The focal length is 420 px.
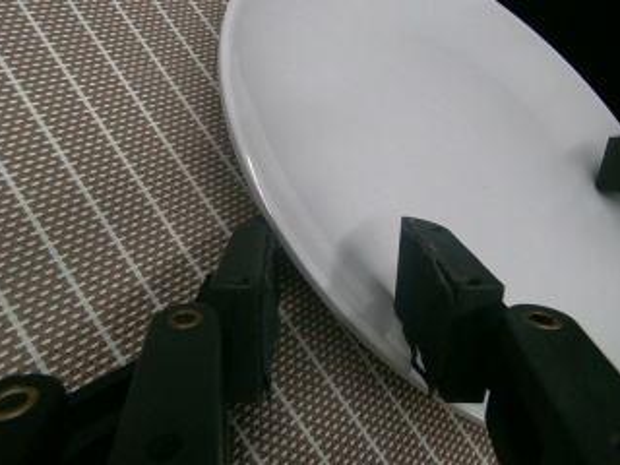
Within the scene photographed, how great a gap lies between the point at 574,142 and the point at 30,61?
222mm

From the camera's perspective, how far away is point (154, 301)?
99 millimetres

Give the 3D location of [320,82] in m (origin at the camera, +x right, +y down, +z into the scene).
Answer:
(0.003, -0.050, 0.139)

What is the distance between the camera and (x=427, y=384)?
0.084 meters

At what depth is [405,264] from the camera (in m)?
0.094

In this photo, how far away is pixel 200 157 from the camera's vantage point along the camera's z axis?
0.120 metres

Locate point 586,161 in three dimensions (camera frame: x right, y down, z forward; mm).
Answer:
(130, -33, 199)

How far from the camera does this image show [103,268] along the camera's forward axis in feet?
0.318

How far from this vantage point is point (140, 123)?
116 mm

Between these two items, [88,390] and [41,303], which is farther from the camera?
[41,303]

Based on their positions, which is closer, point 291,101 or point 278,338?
point 278,338

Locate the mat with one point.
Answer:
(39, 146)

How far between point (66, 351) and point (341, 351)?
66mm

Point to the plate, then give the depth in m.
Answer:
(434, 124), 0.170 m

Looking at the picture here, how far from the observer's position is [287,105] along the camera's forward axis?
122 mm

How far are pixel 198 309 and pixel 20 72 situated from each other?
0.087 m

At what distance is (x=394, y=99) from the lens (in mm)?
164

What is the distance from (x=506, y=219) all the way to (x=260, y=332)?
0.127 m

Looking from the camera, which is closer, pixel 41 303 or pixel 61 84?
pixel 41 303
